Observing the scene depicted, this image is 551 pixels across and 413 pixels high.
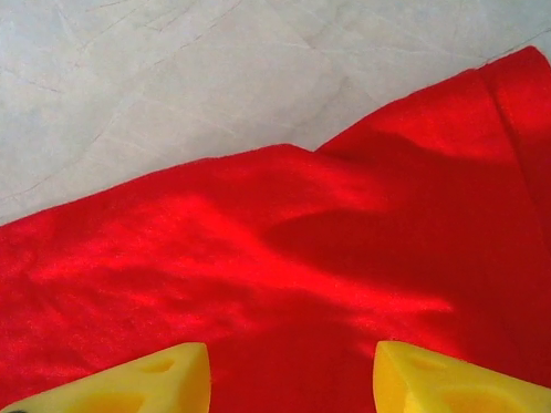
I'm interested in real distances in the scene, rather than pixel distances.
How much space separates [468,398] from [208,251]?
11.5 cm

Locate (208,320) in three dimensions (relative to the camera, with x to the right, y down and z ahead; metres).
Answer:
(-0.027, 0.046, 0.178)

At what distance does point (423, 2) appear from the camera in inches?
6.18

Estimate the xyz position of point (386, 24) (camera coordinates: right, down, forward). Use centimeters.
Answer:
(4.2, -6.8, 16.1)

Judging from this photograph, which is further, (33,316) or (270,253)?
(33,316)

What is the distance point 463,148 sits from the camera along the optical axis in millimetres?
138

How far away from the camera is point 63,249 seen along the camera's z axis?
7.89 inches

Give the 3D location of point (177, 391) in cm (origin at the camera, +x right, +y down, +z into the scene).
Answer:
(-1.6, 3.0, 7.1)

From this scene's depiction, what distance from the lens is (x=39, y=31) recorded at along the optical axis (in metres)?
0.213

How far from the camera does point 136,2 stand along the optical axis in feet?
0.643

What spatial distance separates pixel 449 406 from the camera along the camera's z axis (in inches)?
2.77

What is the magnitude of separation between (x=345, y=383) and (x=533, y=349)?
0.064 metres

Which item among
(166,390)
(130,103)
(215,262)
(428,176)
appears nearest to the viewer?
(166,390)

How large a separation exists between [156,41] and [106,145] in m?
0.052

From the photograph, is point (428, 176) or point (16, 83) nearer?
point (428, 176)

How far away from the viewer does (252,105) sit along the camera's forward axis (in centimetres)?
17.7

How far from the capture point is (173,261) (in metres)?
0.178

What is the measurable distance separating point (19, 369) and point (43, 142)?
0.355 ft

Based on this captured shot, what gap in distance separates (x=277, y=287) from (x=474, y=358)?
0.233 feet

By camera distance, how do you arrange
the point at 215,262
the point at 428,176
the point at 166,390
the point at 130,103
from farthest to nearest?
1. the point at 130,103
2. the point at 215,262
3. the point at 428,176
4. the point at 166,390

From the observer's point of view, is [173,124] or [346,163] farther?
[173,124]

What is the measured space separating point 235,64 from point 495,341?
141 mm

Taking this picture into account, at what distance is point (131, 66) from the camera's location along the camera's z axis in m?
0.196
